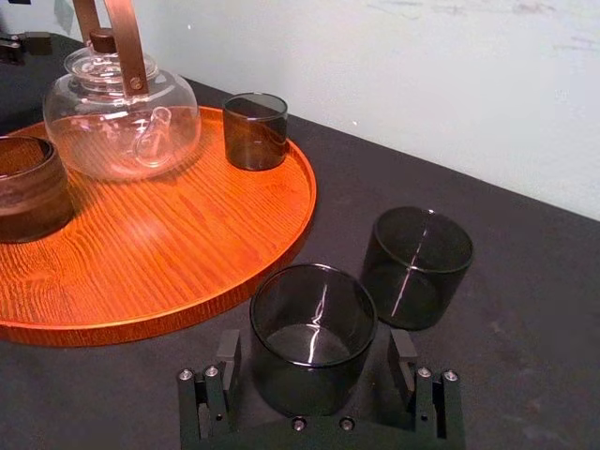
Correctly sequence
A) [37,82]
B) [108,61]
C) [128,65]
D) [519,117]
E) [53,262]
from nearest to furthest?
[53,262], [128,65], [108,61], [519,117], [37,82]

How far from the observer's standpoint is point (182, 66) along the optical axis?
0.604m

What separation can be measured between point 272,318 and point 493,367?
144 millimetres

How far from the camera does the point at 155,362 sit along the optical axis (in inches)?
8.70

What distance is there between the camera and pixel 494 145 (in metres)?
0.395

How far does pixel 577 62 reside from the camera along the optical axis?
1.058ft

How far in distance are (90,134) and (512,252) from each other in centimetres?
38.2

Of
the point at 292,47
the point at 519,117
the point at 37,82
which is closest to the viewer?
the point at 519,117

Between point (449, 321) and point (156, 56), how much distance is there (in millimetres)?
627

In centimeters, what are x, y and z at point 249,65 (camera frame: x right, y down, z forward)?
(-7.5, -23.7, 52.5)

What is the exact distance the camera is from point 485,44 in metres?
0.354

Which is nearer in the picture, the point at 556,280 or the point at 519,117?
the point at 556,280

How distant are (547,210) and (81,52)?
18.75 inches

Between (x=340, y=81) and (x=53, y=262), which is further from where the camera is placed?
(x=340, y=81)

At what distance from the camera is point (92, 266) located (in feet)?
0.892

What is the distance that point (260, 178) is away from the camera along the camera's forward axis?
37.8 cm

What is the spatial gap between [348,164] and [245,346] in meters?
0.253

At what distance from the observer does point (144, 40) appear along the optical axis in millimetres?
625

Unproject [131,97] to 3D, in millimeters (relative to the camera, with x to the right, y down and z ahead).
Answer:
(-147, -114, 316)

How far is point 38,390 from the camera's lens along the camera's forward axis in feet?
0.669

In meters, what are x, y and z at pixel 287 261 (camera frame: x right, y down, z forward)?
(-0.011, 0.024, 0.288)

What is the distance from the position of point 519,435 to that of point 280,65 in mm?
472

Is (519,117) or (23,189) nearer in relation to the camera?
(23,189)
